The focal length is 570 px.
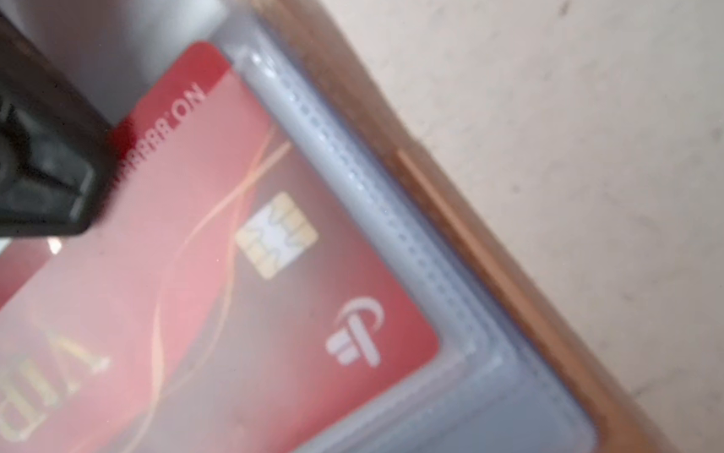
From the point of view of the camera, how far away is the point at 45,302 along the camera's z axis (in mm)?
88

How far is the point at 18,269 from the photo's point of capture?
0.088 m

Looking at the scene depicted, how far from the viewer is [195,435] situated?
92 millimetres

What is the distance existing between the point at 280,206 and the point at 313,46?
23mm

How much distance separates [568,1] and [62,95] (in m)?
0.069

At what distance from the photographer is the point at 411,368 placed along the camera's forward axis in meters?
0.085

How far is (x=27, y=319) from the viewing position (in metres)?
0.089

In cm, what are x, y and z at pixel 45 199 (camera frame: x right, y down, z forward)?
(-4.7, -0.4, 7.8)

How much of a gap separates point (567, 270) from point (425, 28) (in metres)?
0.037

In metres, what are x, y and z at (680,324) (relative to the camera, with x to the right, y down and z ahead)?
(0.041, 0.012, 0.084)

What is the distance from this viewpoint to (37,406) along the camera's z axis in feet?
0.306

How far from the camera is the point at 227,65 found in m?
0.078

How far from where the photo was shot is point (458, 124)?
8.4cm

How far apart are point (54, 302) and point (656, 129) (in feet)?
0.300

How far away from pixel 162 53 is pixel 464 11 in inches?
1.81

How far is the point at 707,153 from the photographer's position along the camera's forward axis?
0.258 ft

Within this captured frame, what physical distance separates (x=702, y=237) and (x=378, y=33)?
49 millimetres

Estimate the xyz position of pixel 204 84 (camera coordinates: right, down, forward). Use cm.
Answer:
(-2.3, -1.9, 7.9)
